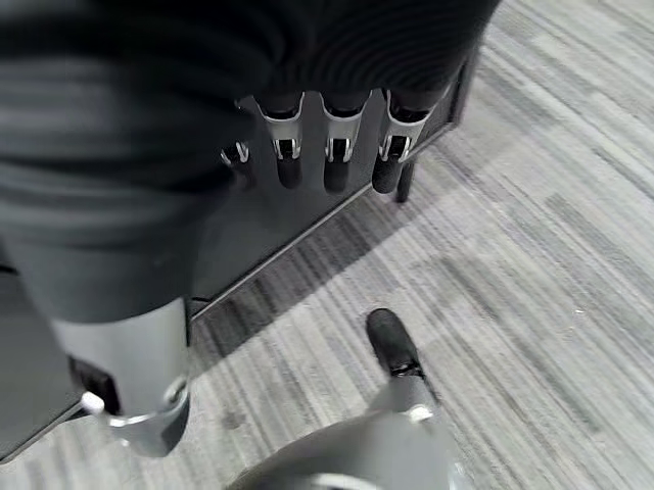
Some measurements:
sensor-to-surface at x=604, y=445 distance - 18.3 in
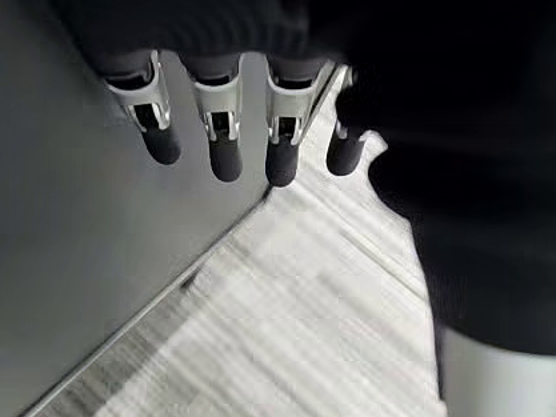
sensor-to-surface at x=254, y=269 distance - 28.8 in
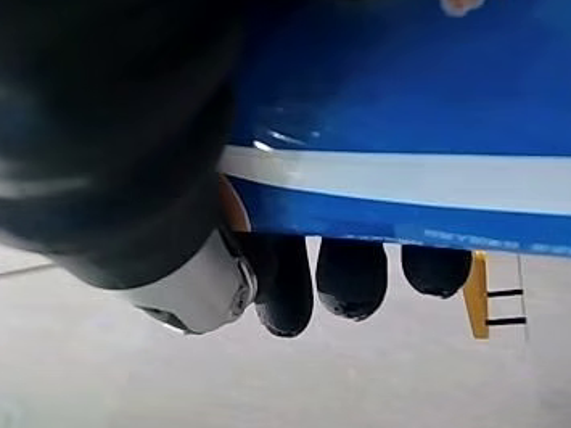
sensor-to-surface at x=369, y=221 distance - 4.0 in
